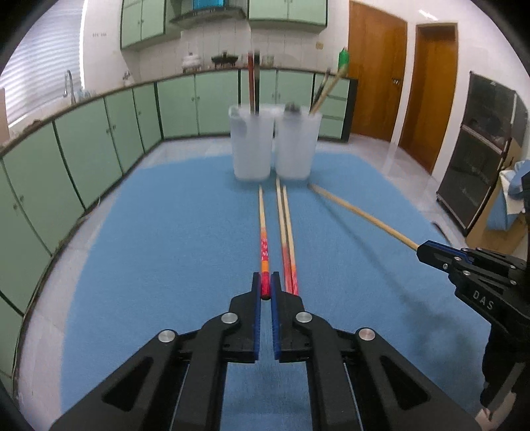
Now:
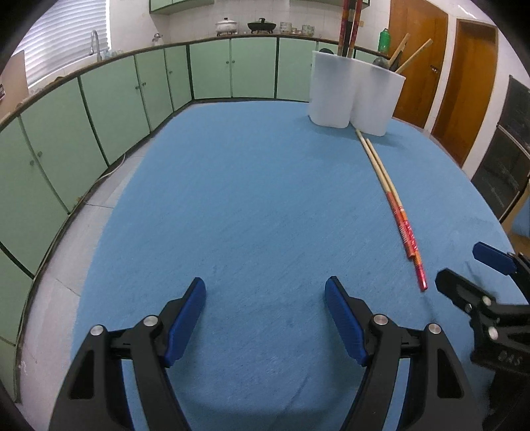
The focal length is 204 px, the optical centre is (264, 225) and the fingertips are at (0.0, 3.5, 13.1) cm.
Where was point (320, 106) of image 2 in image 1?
[238, 163]
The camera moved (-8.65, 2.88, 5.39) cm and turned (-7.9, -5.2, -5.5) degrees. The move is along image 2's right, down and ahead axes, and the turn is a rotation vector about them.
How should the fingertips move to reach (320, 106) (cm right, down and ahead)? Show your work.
In image 1: (238, 163)
Lens distortion: too large to triangulate
Estimated depth ≈ 26.5 cm
Right of the camera ≈ 8.5 cm
Down from the camera ≈ -18.3 cm
From the fingertips = (right, down, depth) - fingertips = (8.5, -18.3, 26.5) - (0.0, 3.5, 13.1) = (8.5, -21.8, 13.4) cm
Between the fingers? no
